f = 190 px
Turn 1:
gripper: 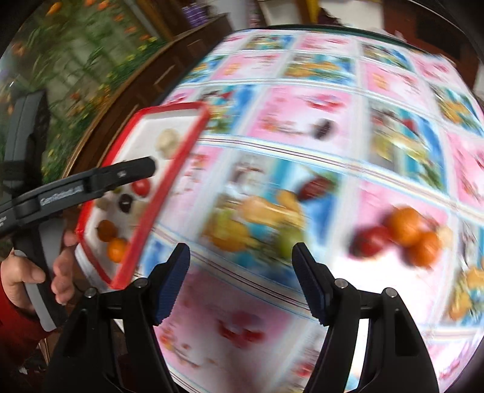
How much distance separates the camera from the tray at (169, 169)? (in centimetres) The camera sees the tray at (169, 169) at a depth of 21.9 cm.
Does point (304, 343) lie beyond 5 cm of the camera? yes
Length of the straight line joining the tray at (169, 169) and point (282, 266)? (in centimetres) As the crow flies, the tray at (169, 169) to point (282, 266) is 17.0 cm.
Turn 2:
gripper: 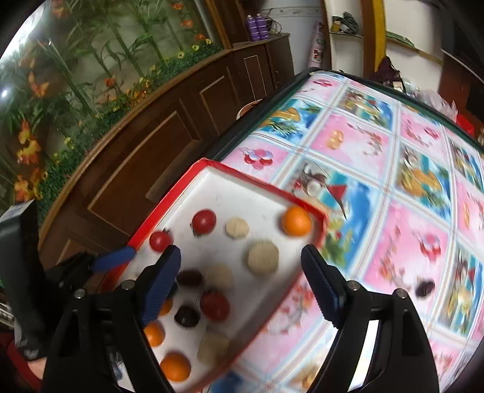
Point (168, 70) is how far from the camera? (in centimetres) The distance between the lens and point (168, 70) is 74.4 cm.
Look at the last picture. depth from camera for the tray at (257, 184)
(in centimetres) The tray at (257, 184) lies at roughly 22.9 cm from the camera.
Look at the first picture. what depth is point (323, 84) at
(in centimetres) The camera's distance to point (323, 84) comes out to 22.5 cm.
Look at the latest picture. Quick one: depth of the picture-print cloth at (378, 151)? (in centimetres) The z-distance from the camera to the picture-print cloth at (378, 151) is 23.6 cm.
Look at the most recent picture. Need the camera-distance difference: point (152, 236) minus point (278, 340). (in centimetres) The camera's distance to point (152, 236) is greater than its distance to point (278, 340) by 7.6 cm.
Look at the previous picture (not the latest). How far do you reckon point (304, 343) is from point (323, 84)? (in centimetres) Point (323, 84) lies at a distance from point (304, 343) of about 32.8 cm.
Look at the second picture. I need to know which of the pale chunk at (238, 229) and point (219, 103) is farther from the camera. Looking at the pale chunk at (238, 229) and point (219, 103), the one further back is point (219, 103).
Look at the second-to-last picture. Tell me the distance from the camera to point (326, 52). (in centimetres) In camera coordinates, point (326, 52) has a depth of 26.4 cm.
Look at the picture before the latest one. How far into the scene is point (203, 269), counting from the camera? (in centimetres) The estimated depth of point (203, 269) from the camera is 17.9 cm.
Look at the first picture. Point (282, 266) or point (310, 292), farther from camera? Looking at point (282, 266) and point (310, 292), the one further back is point (282, 266).
